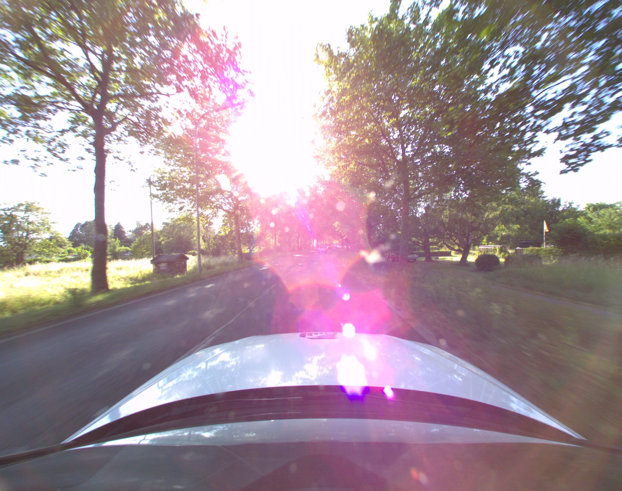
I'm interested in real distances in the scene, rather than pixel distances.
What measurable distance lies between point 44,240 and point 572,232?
231 feet

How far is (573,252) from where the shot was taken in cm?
1901

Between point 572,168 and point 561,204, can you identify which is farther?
point 561,204

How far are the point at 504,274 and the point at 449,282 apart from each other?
49.0ft

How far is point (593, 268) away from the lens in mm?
13232

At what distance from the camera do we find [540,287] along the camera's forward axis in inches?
478

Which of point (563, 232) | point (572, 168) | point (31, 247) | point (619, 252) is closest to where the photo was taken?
point (572, 168)

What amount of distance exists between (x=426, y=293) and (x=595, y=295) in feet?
31.8

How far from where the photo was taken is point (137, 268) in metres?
20.6

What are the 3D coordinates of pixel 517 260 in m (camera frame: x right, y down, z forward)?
(17.28, 1.35, 19.93)

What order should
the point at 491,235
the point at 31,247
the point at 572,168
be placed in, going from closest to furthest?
the point at 572,168 → the point at 491,235 → the point at 31,247

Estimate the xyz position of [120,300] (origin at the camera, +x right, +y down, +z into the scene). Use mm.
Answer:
(-5644, 1605, 6739)

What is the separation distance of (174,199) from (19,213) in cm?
3830

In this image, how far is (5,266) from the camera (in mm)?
35435

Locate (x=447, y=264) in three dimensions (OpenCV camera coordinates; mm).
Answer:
(16006, 2447, 28093)

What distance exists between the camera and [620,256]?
15.2m

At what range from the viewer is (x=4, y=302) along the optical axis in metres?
10.6

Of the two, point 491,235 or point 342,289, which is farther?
point 491,235

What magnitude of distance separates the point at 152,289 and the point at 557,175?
43.4 ft

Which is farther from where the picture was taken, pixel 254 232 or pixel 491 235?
pixel 254 232

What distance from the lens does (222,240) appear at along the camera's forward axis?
51314 millimetres

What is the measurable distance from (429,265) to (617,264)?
47.9ft

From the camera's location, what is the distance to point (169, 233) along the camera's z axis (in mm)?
71463
